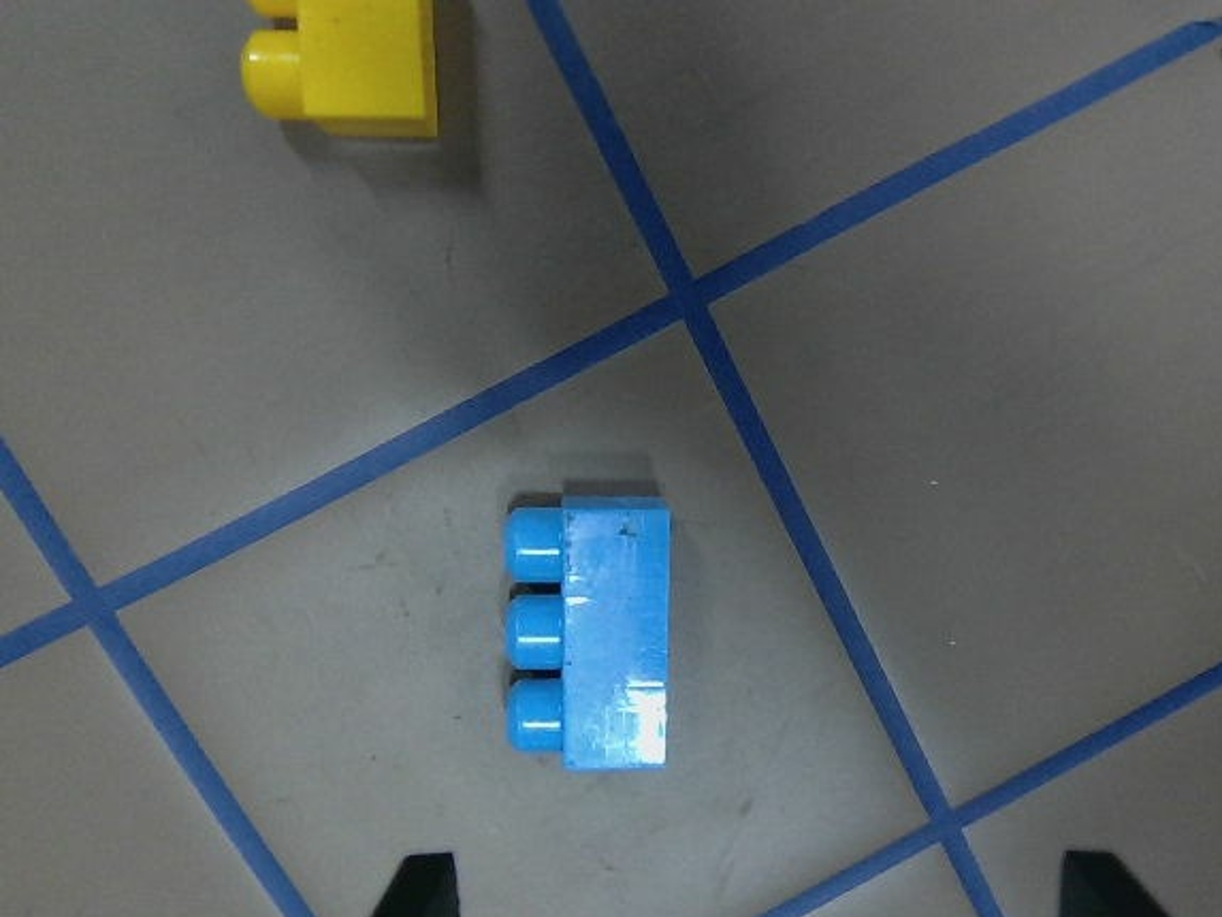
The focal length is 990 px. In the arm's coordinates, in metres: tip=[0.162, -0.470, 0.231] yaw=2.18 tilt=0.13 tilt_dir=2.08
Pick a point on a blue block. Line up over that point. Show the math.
Blue block: pixel (600, 630)
Where the gripper would land: (660, 614)
Error right in the image: about -0.021 m
Error up in the image: about -0.005 m
Image right, in the arm's axes = (cos(yaw), sin(yaw)) = (cos(2.18), sin(2.18)) = (-0.572, 0.820)
Image up, in the arm's axes = (-sin(yaw), cos(yaw)) = (-0.820, -0.572)
Move = error right * image right + error up * image up = -0.021 * (-0.572, 0.820) + (-0.005) * (-0.820, -0.572) = (0.016, -0.014) m
Target = tip + move = (0.162, -0.470) + (0.016, -0.014) = (0.178, -0.484) m
Distance to move = sqrt(0.016^2 + (-0.014)^2) = 0.021 m
Lined up already (within 0.02 m)? 0.021 >= 0.02, so no
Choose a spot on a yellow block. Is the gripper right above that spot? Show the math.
Yellow block: pixel (352, 73)
Where the gripper would land: (660, 614)
Error right in the image: about -0.093 m
Error up in the image: about 0.177 m
Image right, in the arm's axes = (cos(yaw), sin(yaw)) = (cos(2.18), sin(2.18)) = (-0.572, 0.820)
Image up, in the arm's axes = (-sin(yaw), cos(yaw)) = (-0.820, -0.572)
Move = error right * image right + error up * image up = -0.093 * (-0.572, 0.820) + 0.177 * (-0.820, -0.572) = (-0.092, -0.178) m
Target = tip + move = (0.162, -0.470) + (-0.092, -0.178) = (0.070, -0.648) m
Distance to move = sqrt((-0.092)^2 + (-0.178)^2) = 0.200 m
Lined up (within 0.02 m)? 0.200 >= 0.02, so no
